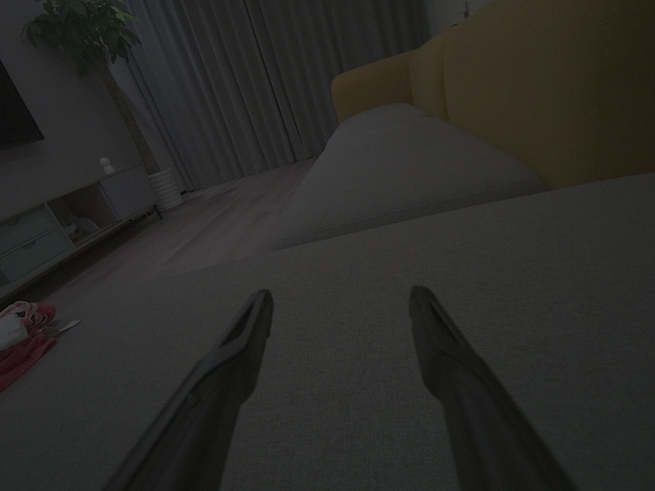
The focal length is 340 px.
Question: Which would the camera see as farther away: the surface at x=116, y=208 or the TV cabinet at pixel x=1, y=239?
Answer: The surface at x=116, y=208

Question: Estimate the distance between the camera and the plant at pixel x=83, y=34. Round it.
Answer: 2.8 m

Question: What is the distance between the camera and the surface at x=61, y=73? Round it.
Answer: 2.9 m

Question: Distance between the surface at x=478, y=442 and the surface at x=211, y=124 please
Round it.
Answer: 4.3 m

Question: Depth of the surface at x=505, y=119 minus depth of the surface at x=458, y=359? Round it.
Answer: 0.7 m

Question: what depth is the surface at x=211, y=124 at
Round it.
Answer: 3.9 m

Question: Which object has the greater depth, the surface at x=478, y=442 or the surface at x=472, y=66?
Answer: The surface at x=472, y=66

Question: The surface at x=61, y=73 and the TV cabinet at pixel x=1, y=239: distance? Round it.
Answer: 1.8 m

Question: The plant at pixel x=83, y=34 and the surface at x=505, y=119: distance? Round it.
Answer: 3.4 m

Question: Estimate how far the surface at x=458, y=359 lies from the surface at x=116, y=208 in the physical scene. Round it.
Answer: 3.1 m

